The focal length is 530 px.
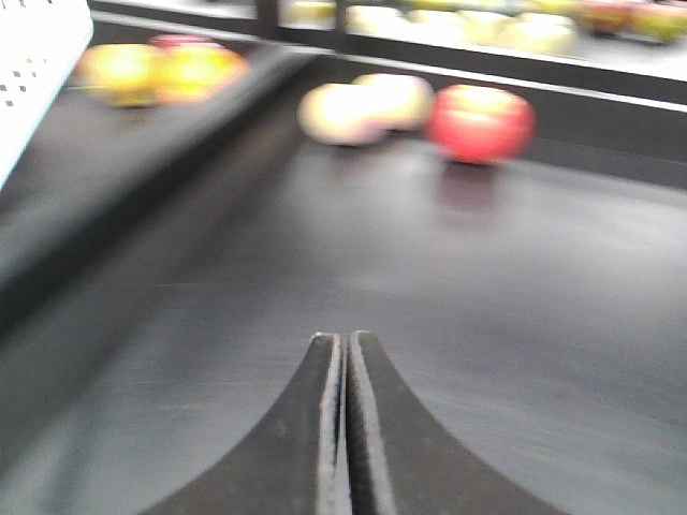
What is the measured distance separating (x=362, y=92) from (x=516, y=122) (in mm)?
193

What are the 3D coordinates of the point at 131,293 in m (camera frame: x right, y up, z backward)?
(-0.175, -0.044, -0.450)

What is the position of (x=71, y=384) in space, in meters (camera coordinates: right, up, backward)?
(-0.187, -0.100, -0.374)

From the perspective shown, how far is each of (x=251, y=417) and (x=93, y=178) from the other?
0.271 metres

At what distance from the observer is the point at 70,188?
18.41 inches

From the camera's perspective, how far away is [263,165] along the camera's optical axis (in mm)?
644

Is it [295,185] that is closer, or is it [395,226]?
[395,226]

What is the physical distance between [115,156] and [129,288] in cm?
14.6

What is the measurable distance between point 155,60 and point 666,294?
2.268 ft

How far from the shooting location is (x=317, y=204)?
0.591 metres

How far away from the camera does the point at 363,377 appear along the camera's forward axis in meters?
0.095

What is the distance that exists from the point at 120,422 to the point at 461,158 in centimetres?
49.0

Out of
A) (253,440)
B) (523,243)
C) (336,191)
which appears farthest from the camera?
(336,191)

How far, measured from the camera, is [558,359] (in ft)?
1.361

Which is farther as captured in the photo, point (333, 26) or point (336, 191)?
point (333, 26)

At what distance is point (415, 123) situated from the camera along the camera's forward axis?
75.4 cm

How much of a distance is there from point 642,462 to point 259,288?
31.0cm

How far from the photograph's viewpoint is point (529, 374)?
1.314ft

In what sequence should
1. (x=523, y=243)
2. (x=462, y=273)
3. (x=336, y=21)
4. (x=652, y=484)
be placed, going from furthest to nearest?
1. (x=336, y=21)
2. (x=523, y=243)
3. (x=462, y=273)
4. (x=652, y=484)

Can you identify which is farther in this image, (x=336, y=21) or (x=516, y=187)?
(x=336, y=21)

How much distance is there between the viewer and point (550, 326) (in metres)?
0.445

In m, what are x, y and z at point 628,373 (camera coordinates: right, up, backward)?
(0.220, -0.101, -0.406)

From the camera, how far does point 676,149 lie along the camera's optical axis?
2.322 feet
